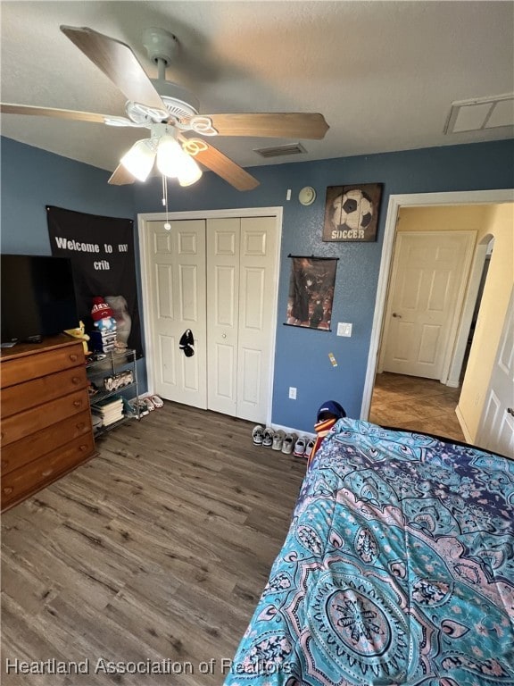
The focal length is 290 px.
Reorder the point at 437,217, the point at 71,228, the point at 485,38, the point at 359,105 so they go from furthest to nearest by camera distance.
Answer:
the point at 437,217, the point at 71,228, the point at 359,105, the point at 485,38

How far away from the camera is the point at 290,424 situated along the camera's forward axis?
9.59ft

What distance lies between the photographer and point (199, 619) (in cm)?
141

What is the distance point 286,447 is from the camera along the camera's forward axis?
272 centimetres

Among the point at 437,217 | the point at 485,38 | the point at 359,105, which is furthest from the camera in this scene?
the point at 437,217

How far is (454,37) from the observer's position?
3.47 feet

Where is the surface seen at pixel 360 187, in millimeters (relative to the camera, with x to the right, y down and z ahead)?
(784, -1184, 2230)

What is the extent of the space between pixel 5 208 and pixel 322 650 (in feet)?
9.80

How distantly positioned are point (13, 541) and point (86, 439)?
79 centimetres

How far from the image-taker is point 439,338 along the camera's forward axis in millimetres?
4355

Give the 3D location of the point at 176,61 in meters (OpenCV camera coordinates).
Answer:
(-0.34, -1.19, 1.24)

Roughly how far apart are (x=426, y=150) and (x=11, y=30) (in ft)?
7.53

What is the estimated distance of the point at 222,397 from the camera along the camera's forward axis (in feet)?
10.7

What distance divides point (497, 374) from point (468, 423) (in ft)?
3.85

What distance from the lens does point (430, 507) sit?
3.97ft

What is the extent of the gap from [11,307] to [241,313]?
5.87 ft

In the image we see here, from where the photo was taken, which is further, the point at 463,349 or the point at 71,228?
the point at 463,349

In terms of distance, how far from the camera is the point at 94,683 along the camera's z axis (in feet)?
3.87

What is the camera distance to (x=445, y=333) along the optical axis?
4301 millimetres

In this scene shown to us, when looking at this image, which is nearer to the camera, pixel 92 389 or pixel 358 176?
pixel 358 176

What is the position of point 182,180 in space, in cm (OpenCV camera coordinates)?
(-34, -73, 132)

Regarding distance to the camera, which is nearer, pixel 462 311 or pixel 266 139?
pixel 266 139

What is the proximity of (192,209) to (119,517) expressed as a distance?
2.66 metres
